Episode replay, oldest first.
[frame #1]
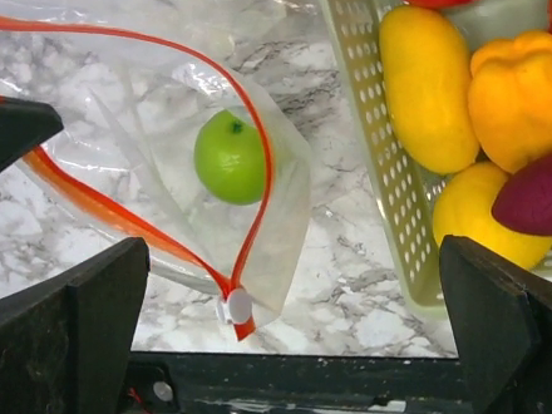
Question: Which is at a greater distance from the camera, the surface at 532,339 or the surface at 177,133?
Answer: surface at 177,133

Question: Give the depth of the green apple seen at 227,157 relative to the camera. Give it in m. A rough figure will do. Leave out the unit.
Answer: 0.39

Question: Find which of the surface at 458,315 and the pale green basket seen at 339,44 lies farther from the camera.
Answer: pale green basket seen at 339,44

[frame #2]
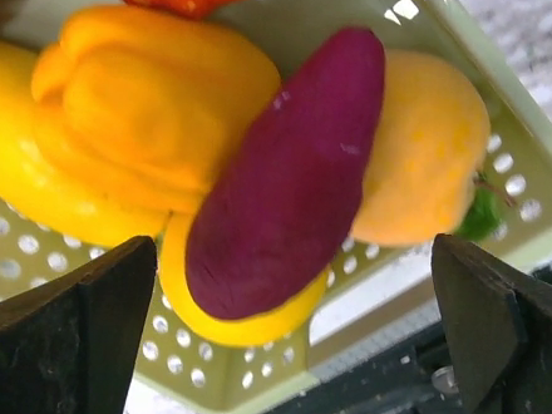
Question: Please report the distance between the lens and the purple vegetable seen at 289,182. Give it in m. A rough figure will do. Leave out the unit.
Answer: 0.14

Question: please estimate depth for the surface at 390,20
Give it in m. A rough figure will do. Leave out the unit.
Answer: 0.21

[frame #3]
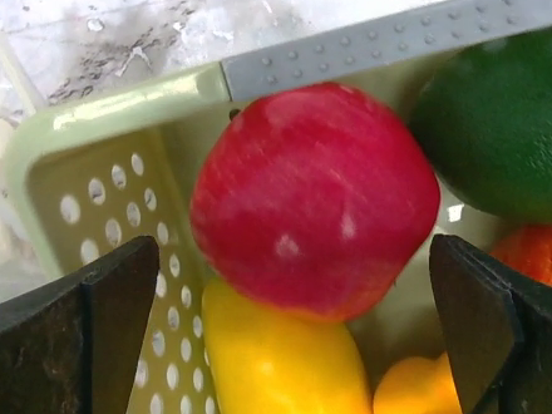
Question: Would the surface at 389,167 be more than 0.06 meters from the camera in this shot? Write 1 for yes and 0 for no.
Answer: 1

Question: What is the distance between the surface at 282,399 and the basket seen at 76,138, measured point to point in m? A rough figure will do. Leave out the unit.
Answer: 0.11

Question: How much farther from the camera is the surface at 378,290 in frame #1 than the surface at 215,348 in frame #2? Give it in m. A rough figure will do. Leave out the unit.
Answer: 0.18

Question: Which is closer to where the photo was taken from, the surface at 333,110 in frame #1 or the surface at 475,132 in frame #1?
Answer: surface at 475,132 in frame #1

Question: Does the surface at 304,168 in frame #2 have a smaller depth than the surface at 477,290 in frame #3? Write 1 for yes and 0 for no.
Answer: 0

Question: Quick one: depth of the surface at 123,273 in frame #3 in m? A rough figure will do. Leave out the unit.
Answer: 0.13

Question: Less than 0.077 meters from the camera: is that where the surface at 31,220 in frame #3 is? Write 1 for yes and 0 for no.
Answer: 0

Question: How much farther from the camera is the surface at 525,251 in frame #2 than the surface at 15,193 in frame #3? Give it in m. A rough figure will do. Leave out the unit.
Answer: 0.04

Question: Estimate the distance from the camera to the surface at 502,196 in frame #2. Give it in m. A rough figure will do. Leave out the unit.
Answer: 0.18

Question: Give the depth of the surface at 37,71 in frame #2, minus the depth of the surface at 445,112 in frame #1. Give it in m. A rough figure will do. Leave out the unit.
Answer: -0.13

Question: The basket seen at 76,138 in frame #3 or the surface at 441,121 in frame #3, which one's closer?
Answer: basket seen at 76,138 in frame #3

